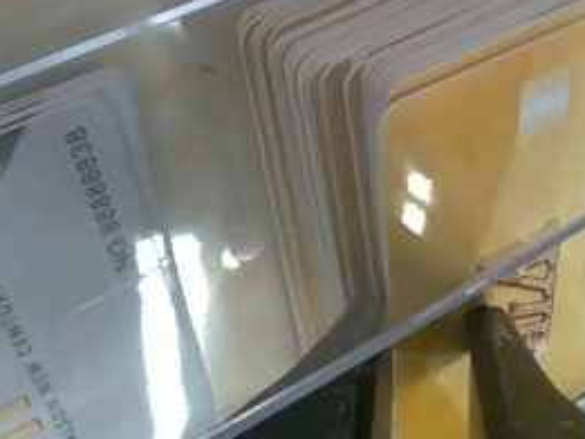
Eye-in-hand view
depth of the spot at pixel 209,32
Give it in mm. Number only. 134
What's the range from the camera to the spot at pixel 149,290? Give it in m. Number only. 0.143
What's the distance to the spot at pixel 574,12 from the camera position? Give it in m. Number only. 0.119
